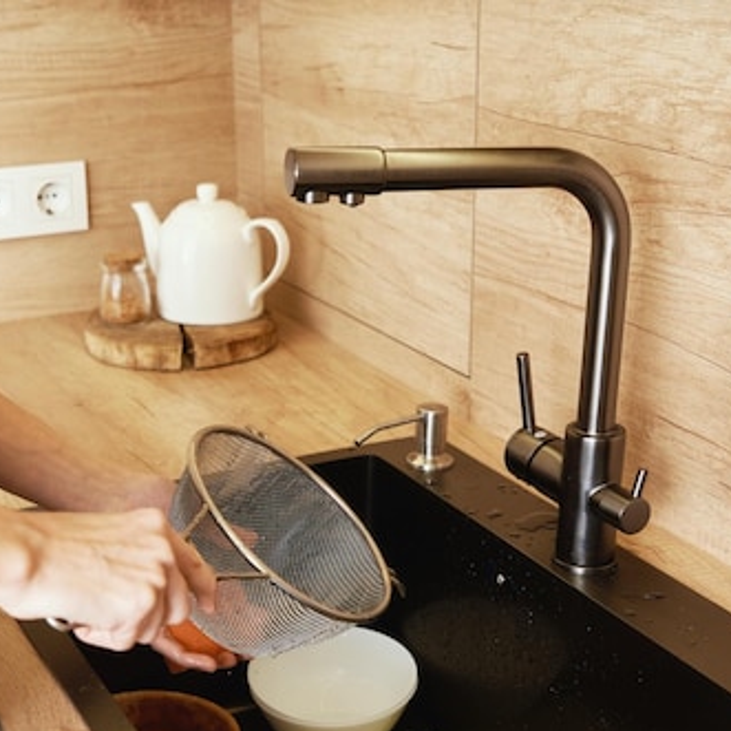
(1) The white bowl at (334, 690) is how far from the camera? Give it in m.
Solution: Approx. 1.77 m.
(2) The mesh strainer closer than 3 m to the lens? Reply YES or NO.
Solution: YES.
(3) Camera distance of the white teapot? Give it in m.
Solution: Approx. 2.14 m.
